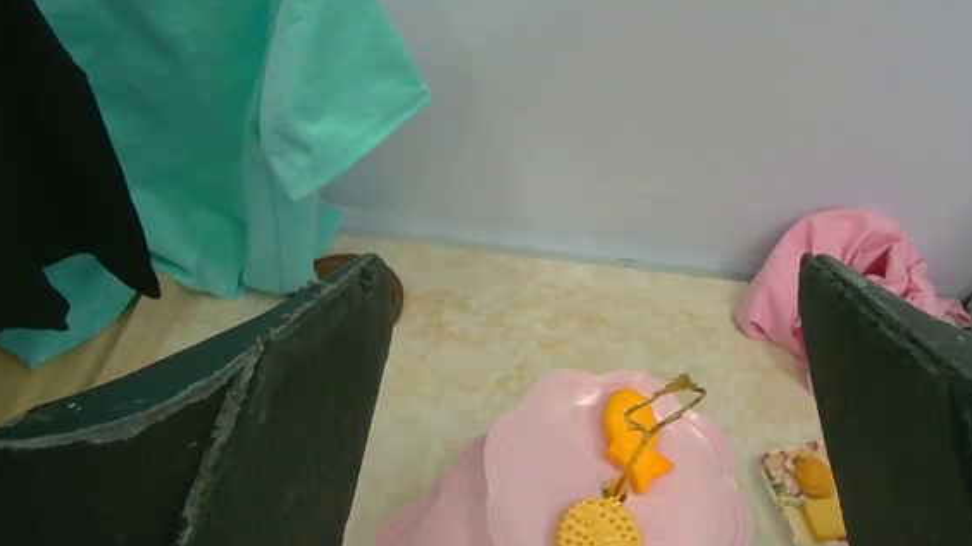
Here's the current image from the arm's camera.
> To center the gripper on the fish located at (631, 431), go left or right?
right
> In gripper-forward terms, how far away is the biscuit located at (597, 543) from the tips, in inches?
0.9
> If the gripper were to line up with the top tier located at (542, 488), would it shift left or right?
left
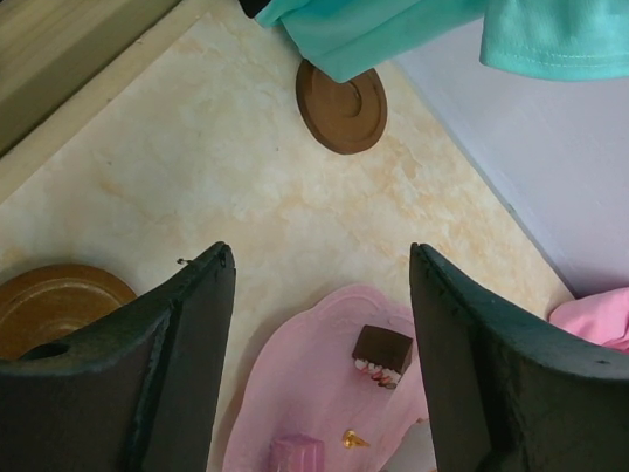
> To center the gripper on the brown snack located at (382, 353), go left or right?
right
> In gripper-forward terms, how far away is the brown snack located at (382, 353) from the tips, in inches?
3.7
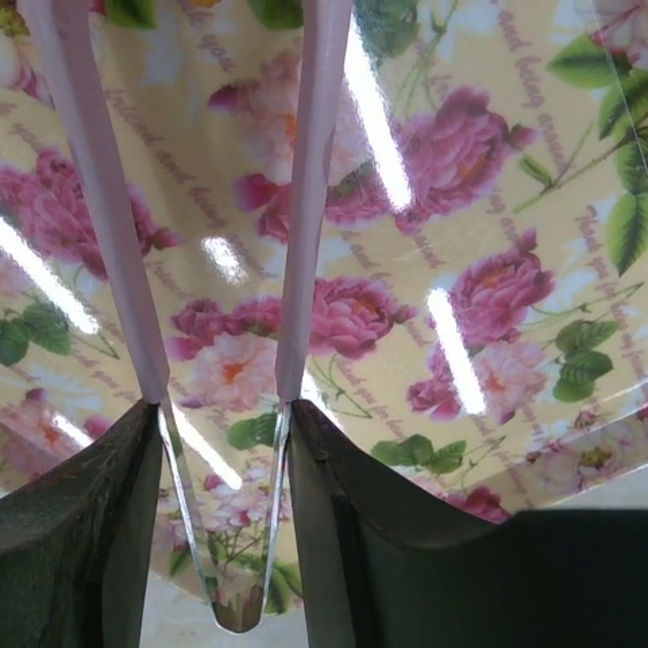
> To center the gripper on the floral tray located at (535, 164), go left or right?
right
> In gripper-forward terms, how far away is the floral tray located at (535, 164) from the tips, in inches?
1.6
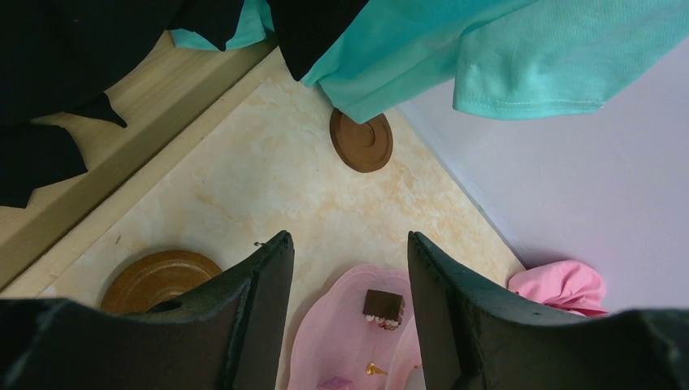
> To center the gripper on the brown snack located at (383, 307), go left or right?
right
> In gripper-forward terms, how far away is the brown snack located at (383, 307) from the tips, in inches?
3.8
